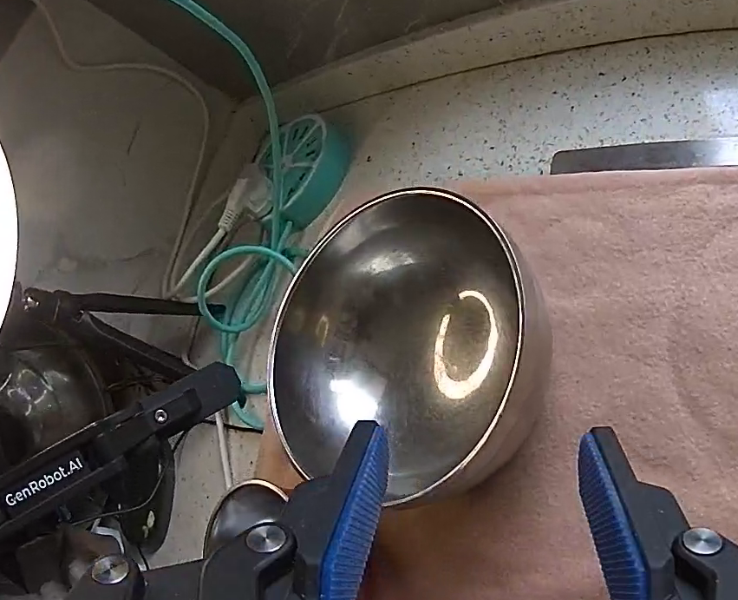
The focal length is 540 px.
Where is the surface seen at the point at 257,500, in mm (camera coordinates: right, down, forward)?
(-68, 113, 288)

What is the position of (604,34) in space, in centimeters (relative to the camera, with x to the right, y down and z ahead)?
(16.0, -19.2, 32.1)

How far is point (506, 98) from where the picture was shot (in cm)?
37.7

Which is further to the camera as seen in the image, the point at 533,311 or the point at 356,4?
the point at 356,4

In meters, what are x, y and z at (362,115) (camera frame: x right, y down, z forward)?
(-0.011, -0.175, 0.494)

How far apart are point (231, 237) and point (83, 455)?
1.090ft

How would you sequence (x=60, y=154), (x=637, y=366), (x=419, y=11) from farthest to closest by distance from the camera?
(x=60, y=154) > (x=419, y=11) > (x=637, y=366)

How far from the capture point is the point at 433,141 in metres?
0.414

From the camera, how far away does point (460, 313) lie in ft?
0.803

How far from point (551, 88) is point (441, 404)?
0.248 metres

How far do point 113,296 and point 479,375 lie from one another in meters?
0.344

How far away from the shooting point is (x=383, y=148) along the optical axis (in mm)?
454

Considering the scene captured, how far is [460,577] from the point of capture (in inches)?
9.52

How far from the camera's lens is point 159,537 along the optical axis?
0.497 meters

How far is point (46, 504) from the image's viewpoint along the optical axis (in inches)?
5.77

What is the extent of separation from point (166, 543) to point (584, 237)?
1.620 feet

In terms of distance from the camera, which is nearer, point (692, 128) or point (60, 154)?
point (692, 128)

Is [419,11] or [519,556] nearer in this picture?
[519,556]

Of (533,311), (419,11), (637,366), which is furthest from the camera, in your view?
(419,11)

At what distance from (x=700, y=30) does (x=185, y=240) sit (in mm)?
517

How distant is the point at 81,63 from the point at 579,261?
507 mm

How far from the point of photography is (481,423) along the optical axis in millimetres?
224

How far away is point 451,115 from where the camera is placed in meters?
0.410
